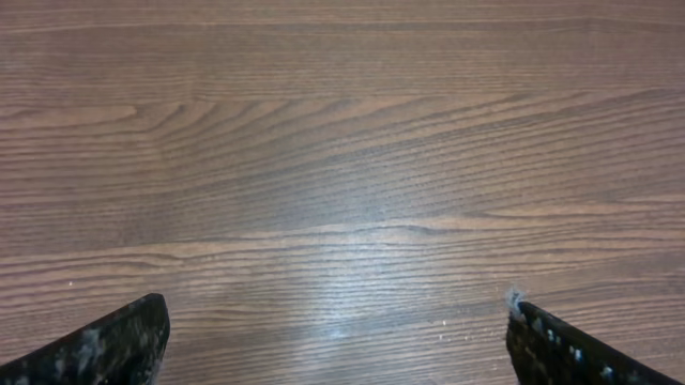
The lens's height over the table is 27.3cm.
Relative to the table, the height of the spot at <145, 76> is 0.0cm.
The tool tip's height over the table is 17.2cm.
